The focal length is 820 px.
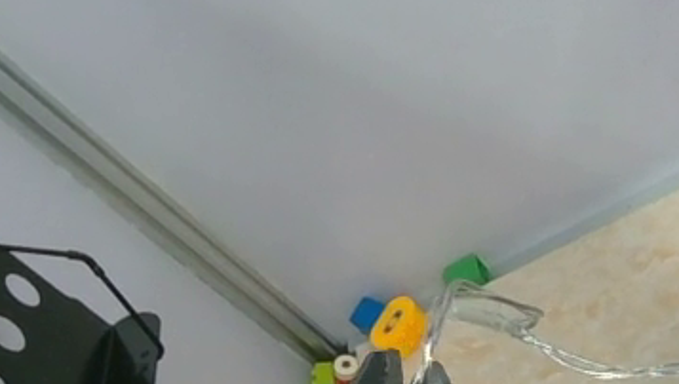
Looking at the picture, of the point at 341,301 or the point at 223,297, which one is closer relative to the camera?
the point at 223,297

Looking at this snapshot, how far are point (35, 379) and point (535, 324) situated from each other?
0.515 m

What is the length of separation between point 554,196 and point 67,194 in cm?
46.7

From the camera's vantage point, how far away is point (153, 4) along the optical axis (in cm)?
66.8

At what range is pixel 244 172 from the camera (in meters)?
0.781

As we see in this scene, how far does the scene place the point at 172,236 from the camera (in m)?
0.787

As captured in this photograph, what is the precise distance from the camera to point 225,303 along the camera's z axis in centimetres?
83.5

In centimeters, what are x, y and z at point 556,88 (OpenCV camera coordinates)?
(20.0, -9.4, 75.5)

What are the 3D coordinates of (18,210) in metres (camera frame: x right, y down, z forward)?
(-0.239, 0.015, 0.635)

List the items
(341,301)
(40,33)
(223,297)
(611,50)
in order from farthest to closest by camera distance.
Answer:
(341,301), (223,297), (611,50), (40,33)

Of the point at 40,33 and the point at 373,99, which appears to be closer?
the point at 40,33

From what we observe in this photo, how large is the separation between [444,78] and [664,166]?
262 mm

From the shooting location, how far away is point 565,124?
782 mm

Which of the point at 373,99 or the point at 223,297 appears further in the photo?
the point at 223,297

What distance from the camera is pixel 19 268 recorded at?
47.2 centimetres

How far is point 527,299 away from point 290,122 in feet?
0.978

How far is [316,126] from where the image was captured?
2.485ft

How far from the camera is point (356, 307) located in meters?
0.910

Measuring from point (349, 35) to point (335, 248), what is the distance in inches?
9.63

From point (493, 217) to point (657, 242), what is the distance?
0.550 ft

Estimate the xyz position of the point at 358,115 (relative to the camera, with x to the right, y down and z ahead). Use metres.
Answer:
(0.019, -0.068, 0.754)

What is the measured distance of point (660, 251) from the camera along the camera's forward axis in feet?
2.498

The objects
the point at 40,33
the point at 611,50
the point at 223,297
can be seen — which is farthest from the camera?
the point at 223,297
